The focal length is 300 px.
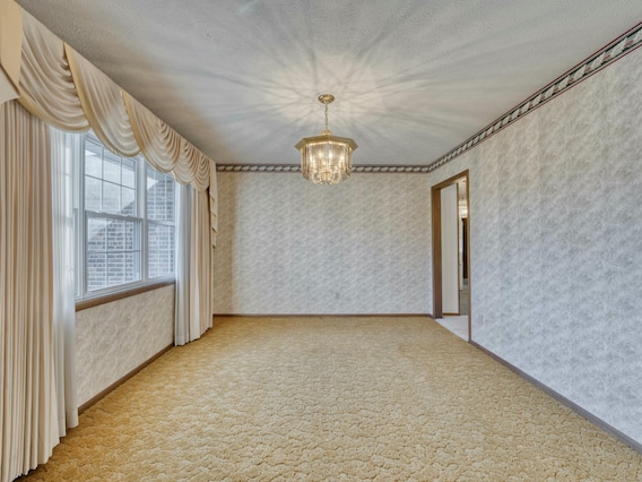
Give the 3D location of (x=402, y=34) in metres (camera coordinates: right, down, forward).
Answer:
(0.50, -1.26, 1.85)

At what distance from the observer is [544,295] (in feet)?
8.61

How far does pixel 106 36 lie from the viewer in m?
1.85

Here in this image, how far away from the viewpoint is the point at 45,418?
1728 mm

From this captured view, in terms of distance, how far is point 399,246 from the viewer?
203 inches

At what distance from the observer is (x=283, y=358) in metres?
3.33

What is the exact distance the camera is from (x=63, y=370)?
1976 mm

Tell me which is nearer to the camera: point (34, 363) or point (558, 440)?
point (34, 363)

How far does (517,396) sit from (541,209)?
1.59 metres

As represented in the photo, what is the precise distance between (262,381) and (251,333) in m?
1.50

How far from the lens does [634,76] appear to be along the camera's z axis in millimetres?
1890

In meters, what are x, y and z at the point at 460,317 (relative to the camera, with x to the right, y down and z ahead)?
(2.38, 1.30, 5.18)

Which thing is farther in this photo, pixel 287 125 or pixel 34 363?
pixel 287 125

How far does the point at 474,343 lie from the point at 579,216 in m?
2.05

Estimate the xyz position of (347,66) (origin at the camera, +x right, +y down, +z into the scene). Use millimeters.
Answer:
(191, -1259, 2181)

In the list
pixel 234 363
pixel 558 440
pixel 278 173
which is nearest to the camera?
pixel 558 440

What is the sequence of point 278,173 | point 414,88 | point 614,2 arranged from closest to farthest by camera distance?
point 614,2 < point 414,88 < point 278,173

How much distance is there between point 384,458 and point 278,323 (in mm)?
3079

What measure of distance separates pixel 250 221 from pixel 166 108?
240 cm

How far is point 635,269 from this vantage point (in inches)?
75.0

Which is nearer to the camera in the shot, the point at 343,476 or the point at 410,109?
the point at 343,476

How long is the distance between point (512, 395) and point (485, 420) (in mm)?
537

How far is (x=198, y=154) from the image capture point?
12.9 feet
